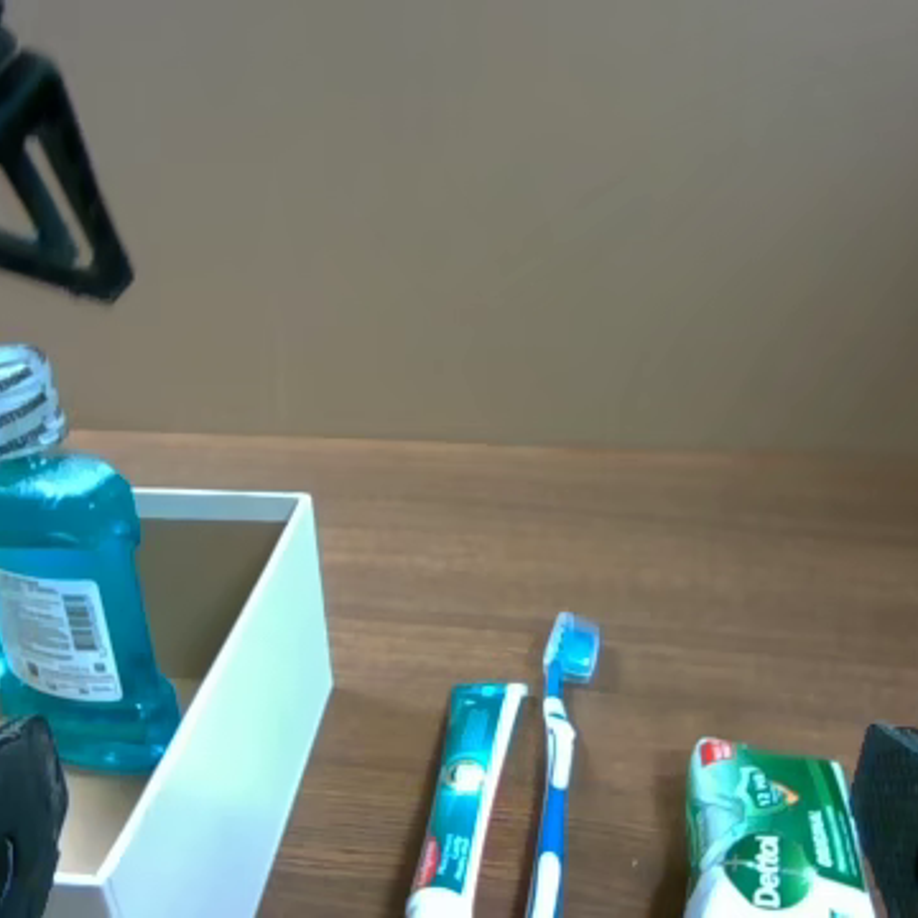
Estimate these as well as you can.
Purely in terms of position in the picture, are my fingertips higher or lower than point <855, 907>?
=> In the picture, the fingertips appear higher than point <855, 907>.
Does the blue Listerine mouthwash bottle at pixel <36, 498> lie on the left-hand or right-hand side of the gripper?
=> To bring the tool in line with the blue Listerine mouthwash bottle at pixel <36, 498>, nudge it left.
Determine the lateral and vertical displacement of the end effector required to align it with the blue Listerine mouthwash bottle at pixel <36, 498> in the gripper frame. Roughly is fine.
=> The in-plane displacement from the gripper axis to the blue Listerine mouthwash bottle at pixel <36, 498> amounts to 15 centimeters left and 6 centimeters down.
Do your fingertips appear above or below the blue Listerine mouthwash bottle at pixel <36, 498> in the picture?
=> In the picture, the fingertips are below the blue Listerine mouthwash bottle at pixel <36, 498>.
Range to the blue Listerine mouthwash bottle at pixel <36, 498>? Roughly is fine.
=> The estimated depth of the blue Listerine mouthwash bottle at pixel <36, 498> from the camera is 28 centimeters.
